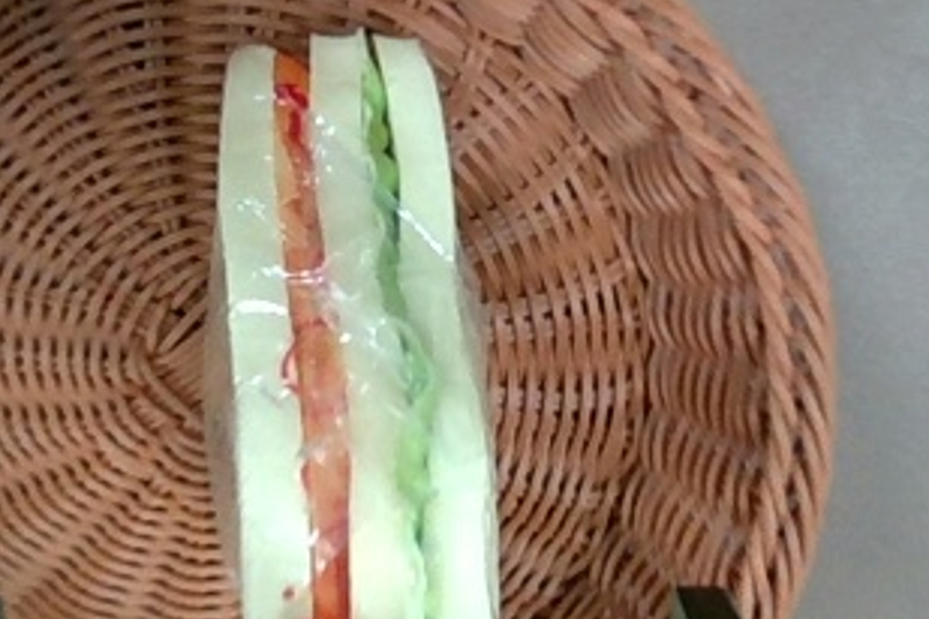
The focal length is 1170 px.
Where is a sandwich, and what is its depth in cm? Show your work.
Pixel: (356, 443)
Endpoints: (220, 419), (480, 390)
Size in the image = √((480 − 220)² + (419 − 390)²) = 262 px
Real size ≈ 5.1 cm
Depth = focal length × real size / size in the image = 1170 × 5.1 / 262 = 22.8 cm
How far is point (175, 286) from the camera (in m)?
0.299
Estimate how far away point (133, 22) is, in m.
0.292
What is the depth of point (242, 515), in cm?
21.2
